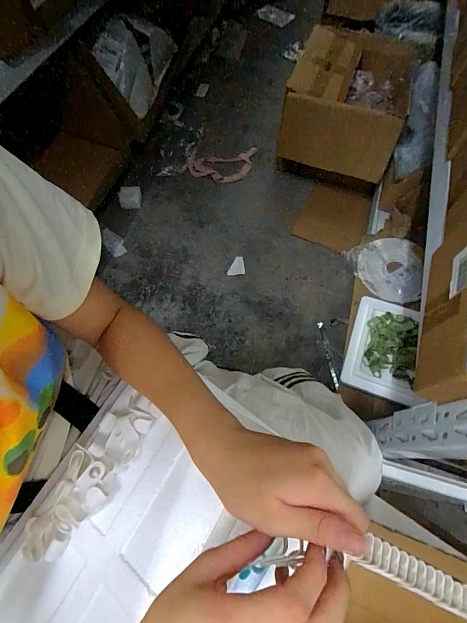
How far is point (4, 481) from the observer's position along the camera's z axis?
0.850 feet

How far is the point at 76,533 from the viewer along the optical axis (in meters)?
0.297

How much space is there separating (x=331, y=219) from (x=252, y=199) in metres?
0.282

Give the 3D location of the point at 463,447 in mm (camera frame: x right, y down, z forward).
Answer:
(213, 126, 291)

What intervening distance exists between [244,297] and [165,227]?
1.182 ft

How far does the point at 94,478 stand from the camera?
0.984ft

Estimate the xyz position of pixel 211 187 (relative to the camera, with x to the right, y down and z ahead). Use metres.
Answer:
(-0.080, -0.444, 1.128)

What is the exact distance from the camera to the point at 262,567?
0.193 m

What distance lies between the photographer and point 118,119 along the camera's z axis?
1.003 m

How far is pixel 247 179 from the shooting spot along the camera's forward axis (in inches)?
42.29

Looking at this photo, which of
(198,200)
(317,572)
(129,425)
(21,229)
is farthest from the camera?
(198,200)

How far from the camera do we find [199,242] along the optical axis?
0.990 m

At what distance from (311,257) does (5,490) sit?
34.35 inches

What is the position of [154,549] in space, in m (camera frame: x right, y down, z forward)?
(-0.068, 0.207, 0.273)

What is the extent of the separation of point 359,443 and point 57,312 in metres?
0.340

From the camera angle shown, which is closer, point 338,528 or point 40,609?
point 338,528

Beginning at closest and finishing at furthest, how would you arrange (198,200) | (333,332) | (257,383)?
(257,383), (333,332), (198,200)

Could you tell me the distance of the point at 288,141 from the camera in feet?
3.132

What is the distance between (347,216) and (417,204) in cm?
25.0

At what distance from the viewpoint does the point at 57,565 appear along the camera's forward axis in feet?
0.941

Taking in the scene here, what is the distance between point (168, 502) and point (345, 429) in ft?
0.688

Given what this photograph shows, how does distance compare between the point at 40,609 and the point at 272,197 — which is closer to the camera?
the point at 40,609

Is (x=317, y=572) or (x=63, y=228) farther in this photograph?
(x=63, y=228)
